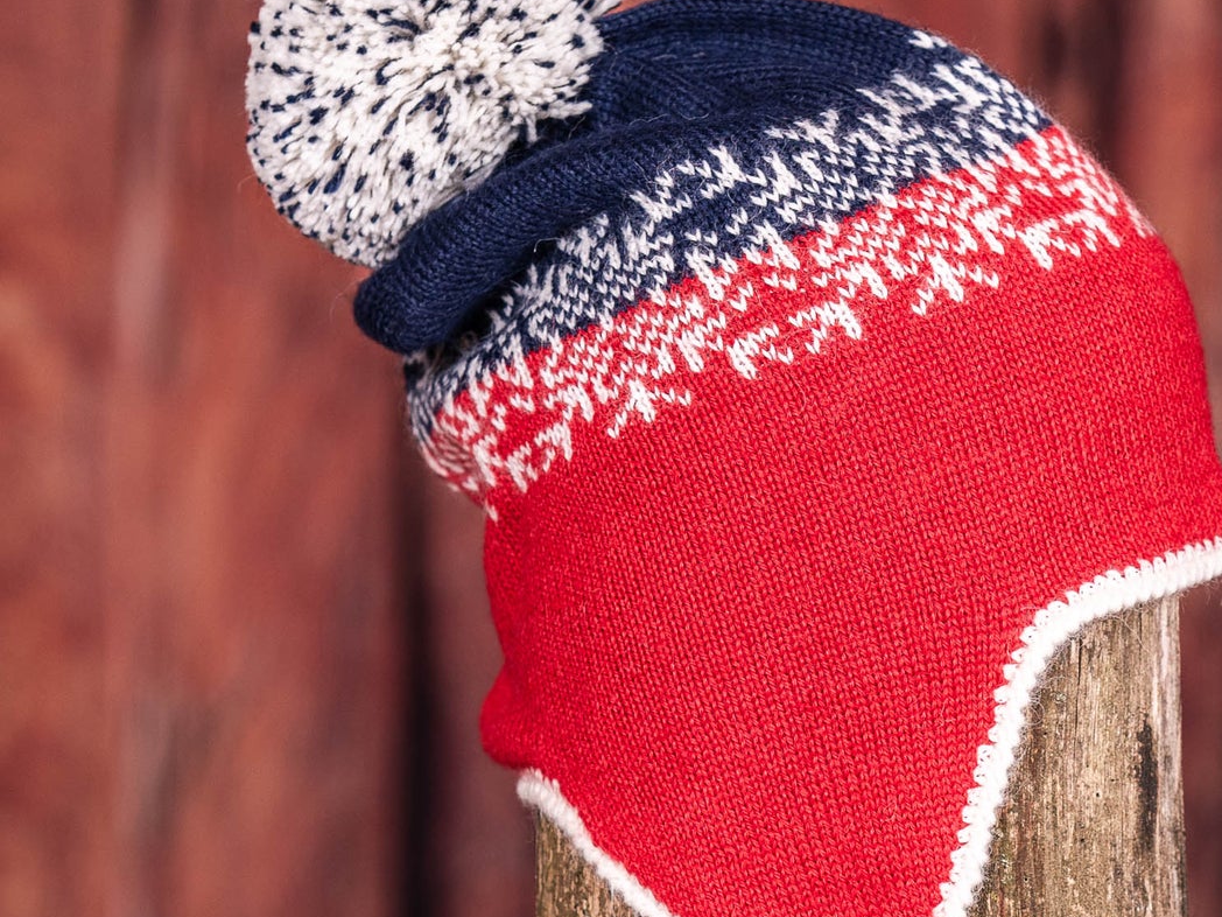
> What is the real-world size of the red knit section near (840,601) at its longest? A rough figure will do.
around 23 cm
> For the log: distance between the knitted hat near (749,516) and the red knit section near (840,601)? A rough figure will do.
I'd say 3 cm.
